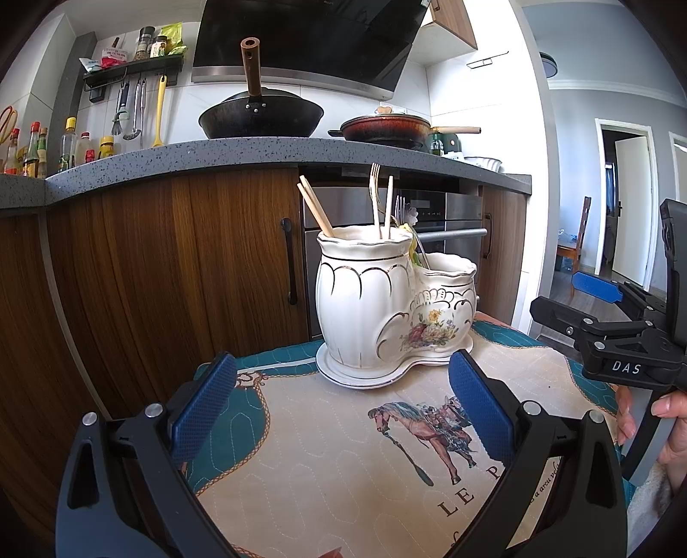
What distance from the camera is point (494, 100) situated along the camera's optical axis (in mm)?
869

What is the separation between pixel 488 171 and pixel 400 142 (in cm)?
29.6

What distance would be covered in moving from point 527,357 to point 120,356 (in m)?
0.627

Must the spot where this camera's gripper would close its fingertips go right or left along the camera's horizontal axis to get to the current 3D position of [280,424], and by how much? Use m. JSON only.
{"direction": "left", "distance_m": 0.052}

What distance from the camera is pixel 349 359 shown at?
236 millimetres

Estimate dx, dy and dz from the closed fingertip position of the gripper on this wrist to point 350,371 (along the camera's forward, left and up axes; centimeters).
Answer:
(11.2, -1.0, -5.1)

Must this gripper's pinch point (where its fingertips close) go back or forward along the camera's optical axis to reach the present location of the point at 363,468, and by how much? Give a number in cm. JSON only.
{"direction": "forward", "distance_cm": 3.2}

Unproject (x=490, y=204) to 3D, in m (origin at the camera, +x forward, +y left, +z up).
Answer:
(0.751, -0.500, 0.256)

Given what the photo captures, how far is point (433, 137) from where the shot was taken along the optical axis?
1008mm

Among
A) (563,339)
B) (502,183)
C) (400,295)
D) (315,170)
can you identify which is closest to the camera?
(400,295)

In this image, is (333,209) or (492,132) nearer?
(333,209)

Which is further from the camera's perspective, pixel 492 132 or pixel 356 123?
pixel 492 132

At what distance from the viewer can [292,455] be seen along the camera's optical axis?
0.174 m

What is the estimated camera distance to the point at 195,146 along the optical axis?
302 mm

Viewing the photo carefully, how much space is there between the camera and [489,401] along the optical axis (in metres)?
0.073

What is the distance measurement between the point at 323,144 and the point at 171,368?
1.545 ft

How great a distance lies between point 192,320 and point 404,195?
0.497 metres

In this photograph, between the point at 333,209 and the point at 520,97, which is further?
the point at 520,97

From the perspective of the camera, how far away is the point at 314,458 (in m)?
0.172

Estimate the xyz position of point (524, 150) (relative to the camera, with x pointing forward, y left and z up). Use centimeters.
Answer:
(84.3, -81.3, 57.8)

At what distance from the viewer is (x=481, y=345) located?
0.307 m

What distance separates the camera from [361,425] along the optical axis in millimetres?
206

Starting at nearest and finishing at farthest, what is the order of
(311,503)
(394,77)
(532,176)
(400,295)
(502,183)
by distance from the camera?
(311,503) < (400,295) < (502,183) < (532,176) < (394,77)

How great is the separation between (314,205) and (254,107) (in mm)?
455

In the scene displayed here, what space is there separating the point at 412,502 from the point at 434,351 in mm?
161

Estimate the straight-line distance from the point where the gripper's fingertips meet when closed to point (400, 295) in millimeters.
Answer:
99

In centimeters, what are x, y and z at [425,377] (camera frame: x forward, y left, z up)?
(26.4, -9.3, -10.4)
